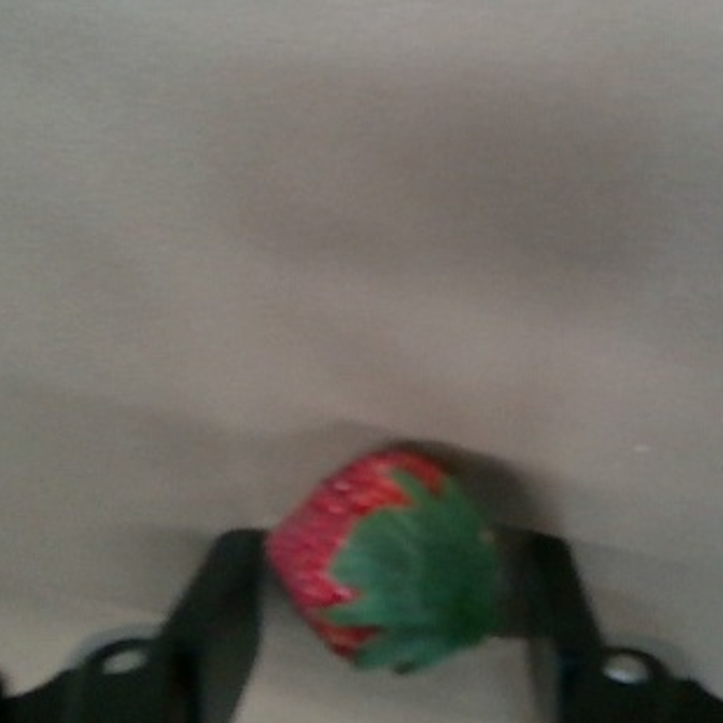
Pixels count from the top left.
[request] I need the width of the small red strawberry at pixel (369, 553). Use centimetres.
[reply] 2.9 centimeters
[request] In this picture, how far from the camera is the small red strawberry at pixel (369, 553) in centimetres?
[reply] 12.7 centimeters
